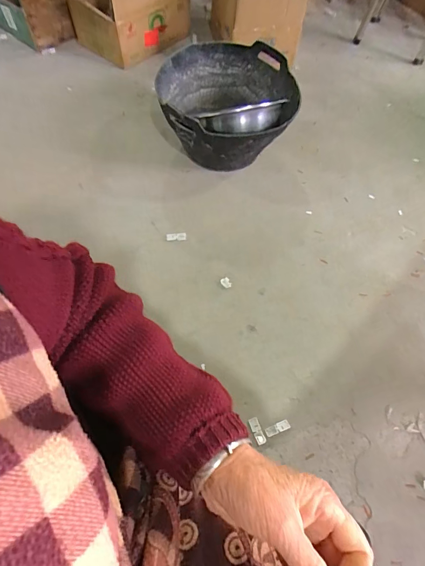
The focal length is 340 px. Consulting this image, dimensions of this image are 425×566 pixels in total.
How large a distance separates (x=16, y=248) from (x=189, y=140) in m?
0.884

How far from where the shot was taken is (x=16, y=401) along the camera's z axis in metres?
0.141

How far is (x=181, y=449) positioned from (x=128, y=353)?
83 millimetres

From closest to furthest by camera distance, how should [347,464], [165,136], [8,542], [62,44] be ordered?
[8,542] < [347,464] < [165,136] < [62,44]

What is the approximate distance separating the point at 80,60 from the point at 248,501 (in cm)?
168.1

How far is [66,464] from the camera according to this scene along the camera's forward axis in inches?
5.12

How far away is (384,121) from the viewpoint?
129.4 centimetres

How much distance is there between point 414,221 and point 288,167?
1.426 ft

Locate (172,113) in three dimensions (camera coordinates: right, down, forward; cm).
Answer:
(-11.1, -46.8, 94.3)

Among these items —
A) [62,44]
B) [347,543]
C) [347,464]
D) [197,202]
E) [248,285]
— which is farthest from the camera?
[62,44]

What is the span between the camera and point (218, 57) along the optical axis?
112.1 cm

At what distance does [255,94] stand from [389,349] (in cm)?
95.9

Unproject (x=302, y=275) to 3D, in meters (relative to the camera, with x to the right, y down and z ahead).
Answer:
(0.252, -0.022, 0.955)

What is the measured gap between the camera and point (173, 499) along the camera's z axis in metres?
0.285

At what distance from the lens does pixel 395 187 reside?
1.138 metres

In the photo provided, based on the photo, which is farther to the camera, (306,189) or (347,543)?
(306,189)

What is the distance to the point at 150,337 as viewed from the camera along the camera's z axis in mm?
292

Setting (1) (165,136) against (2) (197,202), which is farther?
(1) (165,136)

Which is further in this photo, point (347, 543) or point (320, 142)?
point (320, 142)

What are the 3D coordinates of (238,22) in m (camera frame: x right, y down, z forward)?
(0.092, -0.941, 1.233)

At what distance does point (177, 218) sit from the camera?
1048 mm

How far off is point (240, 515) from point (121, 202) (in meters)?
0.987

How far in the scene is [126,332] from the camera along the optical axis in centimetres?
28.9
